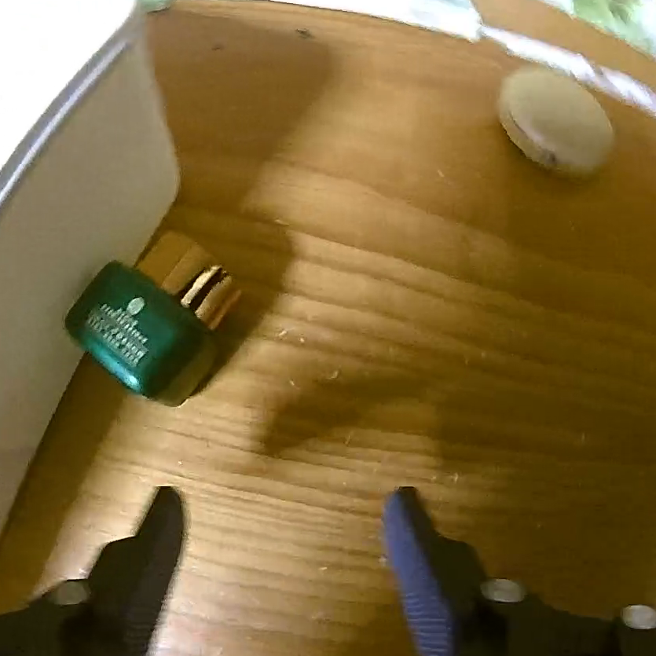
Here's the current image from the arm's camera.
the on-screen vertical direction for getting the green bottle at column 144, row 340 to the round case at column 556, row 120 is up
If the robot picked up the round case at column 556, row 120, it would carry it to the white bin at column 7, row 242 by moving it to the left in the frame.
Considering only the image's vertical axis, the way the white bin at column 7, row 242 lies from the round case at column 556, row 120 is down.
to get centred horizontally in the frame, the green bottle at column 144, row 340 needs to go right.
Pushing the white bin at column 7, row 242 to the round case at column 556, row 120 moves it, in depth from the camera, farther
